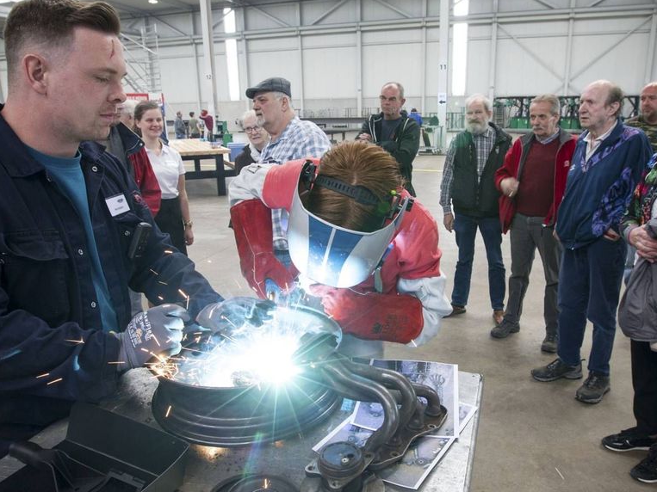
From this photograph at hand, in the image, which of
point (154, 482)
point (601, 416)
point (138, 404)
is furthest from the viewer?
point (601, 416)

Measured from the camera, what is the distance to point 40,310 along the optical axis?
1242 mm

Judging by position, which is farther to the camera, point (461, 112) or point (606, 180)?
point (461, 112)

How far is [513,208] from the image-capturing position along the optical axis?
347cm

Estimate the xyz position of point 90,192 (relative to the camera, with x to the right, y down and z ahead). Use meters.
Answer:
(-0.67, -0.15, 1.43)

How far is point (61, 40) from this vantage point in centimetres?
122

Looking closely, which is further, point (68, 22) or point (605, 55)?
point (605, 55)

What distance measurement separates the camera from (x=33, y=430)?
1250 millimetres

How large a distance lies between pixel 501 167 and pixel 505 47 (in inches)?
551

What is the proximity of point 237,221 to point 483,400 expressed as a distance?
74.6 inches

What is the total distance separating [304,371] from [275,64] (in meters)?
19.0

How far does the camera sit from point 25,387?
3.67 feet

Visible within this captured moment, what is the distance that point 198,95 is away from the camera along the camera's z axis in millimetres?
20321

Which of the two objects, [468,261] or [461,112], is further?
[461,112]

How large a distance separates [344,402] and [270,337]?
260mm

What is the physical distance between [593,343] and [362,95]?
53.6 ft

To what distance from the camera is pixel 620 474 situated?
7.16ft

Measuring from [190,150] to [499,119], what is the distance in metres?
9.07

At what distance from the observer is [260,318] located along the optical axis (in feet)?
4.07

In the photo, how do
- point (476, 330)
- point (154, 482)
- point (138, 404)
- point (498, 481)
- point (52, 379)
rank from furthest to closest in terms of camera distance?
point (476, 330) → point (498, 481) → point (138, 404) → point (52, 379) → point (154, 482)

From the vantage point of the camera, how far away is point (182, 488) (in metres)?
0.99

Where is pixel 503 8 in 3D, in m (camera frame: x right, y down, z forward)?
(5.45, -7.40, 15.26)

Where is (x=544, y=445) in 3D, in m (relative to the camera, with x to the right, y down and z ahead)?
(1.08, 1.00, 2.39)
